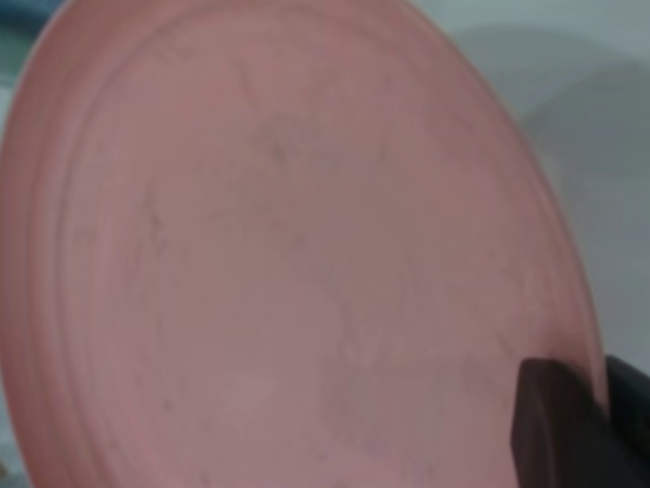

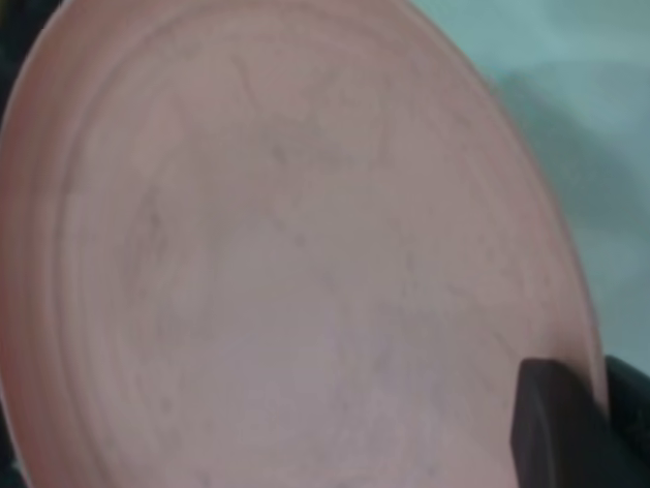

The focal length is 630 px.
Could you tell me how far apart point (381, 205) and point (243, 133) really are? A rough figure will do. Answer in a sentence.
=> Between point (381, 205) and point (243, 133), the distance is 2 in.
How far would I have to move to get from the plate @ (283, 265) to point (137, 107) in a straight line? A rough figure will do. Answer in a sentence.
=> The real-world distance between the plate @ (283, 265) and point (137, 107) is approximately 3 in.
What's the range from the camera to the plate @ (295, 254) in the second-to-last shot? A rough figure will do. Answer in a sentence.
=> The plate @ (295, 254) in the second-to-last shot appears at a camera distance of 7 in.
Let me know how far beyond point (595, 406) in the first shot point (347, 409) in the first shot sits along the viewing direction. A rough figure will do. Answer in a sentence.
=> Behind point (595, 406) in the first shot, at a greater camera distance, sits point (347, 409) in the first shot, by 2 in.
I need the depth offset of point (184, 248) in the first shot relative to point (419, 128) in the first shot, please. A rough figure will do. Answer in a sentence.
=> Point (184, 248) in the first shot is farther from the camera than point (419, 128) in the first shot by 2 in.
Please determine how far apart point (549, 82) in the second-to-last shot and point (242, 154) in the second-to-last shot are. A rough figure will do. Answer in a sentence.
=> Measured point to point, point (549, 82) in the second-to-last shot and point (242, 154) in the second-to-last shot are 4 in apart.
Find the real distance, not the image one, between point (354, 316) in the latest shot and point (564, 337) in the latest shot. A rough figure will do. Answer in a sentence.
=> Point (354, 316) in the latest shot and point (564, 337) in the latest shot sit about 2 in from each other.
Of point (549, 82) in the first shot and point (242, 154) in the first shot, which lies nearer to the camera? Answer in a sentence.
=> The nearer to the camera, of point (549, 82) in the first shot and point (242, 154) in the first shot, is point (242, 154) in the first shot.
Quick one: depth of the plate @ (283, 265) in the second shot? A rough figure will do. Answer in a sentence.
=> The camera depth at the plate @ (283, 265) in the second shot is 7 in.
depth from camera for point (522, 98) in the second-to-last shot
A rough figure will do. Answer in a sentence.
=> Judging by eye, point (522, 98) in the second-to-last shot is 9 in from the camera.
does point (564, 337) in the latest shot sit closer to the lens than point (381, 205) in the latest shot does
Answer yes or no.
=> Yes.
